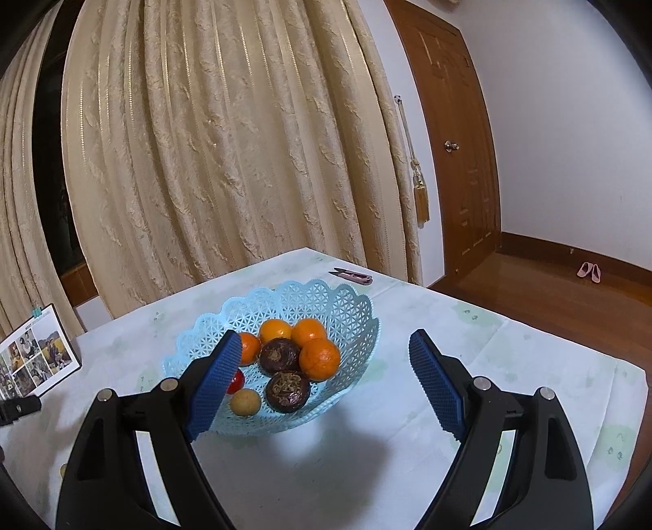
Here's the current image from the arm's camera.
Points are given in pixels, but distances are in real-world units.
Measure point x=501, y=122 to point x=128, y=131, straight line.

2.481 metres.

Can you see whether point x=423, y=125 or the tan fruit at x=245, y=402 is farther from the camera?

Point x=423, y=125.

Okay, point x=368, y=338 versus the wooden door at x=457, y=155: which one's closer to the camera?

Point x=368, y=338.

